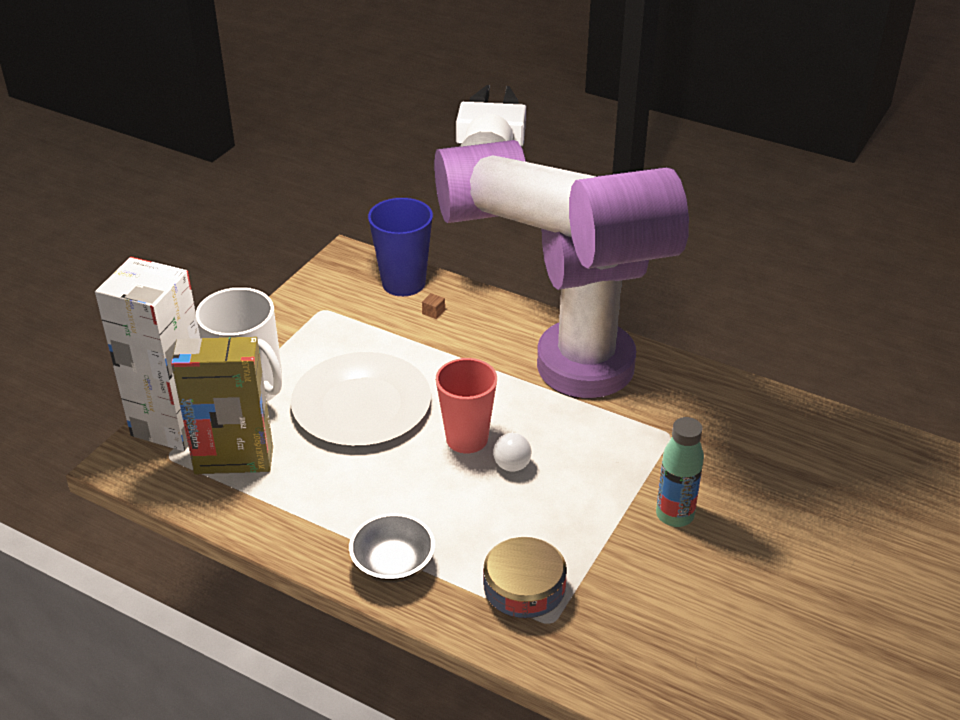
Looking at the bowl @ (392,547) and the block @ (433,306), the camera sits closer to the bowl.
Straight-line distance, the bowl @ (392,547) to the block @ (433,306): 0.40 m.
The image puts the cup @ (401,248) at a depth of 1.61 m.
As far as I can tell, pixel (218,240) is 3.07 m from the camera.
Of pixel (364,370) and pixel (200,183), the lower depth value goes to pixel (364,370).
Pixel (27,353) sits 2.74 m from the camera.
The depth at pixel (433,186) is 3.25 m.
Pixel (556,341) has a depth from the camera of 1.55 m.
